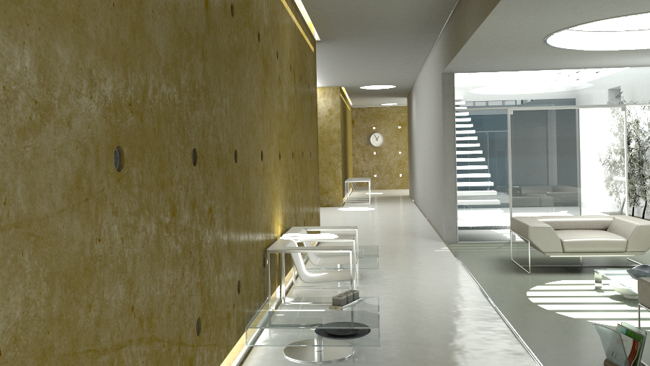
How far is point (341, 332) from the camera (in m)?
4.50
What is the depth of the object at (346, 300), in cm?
486.6
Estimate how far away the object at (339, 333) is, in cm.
451.2
